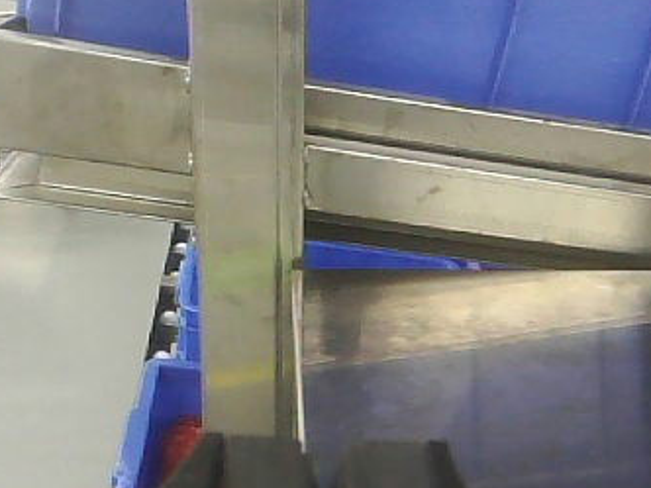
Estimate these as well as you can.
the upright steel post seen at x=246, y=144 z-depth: 55 centimetres
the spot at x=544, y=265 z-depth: 61 centimetres
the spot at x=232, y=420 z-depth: 61 centimetres
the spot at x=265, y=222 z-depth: 57 centimetres
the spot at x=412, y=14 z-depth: 63 centimetres
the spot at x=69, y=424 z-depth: 197 centimetres
